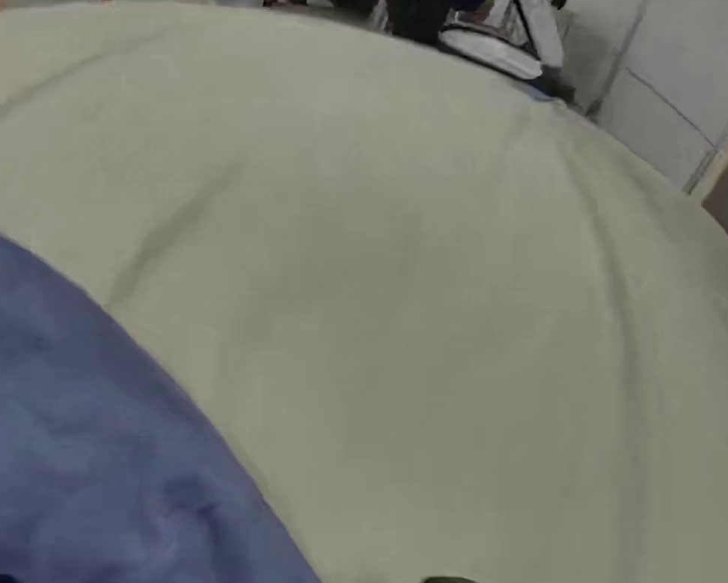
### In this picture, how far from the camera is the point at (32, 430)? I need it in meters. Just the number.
0.089

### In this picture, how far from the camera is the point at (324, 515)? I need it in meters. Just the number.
0.107

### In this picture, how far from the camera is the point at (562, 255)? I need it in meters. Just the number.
0.260

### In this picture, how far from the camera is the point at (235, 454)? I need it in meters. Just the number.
0.109

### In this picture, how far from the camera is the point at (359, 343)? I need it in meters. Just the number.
0.153

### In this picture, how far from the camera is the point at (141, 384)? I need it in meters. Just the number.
0.114

